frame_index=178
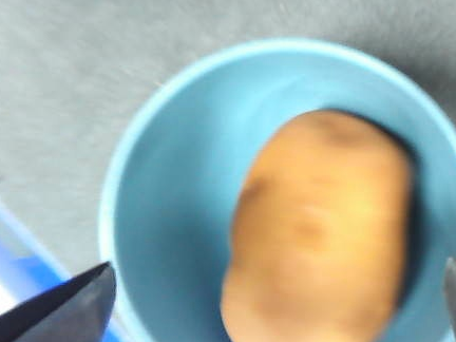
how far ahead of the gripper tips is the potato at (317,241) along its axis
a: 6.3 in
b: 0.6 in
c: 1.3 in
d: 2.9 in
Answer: b
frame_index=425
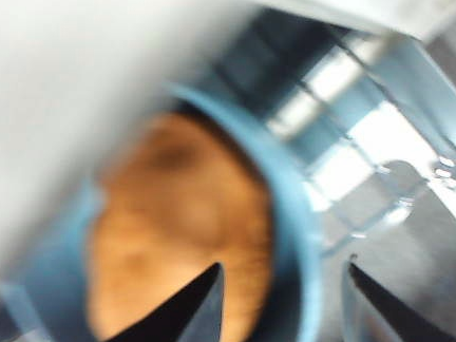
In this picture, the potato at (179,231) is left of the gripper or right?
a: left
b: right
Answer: a
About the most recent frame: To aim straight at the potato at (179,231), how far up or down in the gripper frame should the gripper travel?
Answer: up: 0.2 in
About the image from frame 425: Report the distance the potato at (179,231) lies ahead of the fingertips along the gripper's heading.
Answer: 0.6 in
